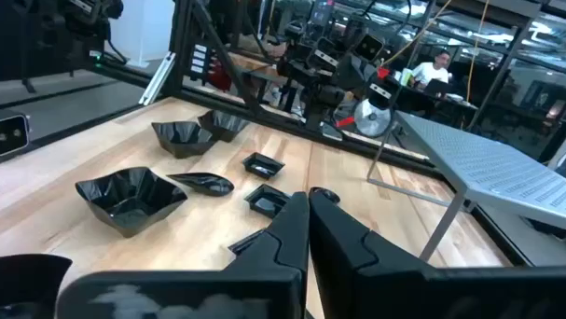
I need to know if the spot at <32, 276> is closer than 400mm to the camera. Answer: Yep
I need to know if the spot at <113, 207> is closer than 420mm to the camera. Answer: Yep
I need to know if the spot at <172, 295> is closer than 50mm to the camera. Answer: Yep
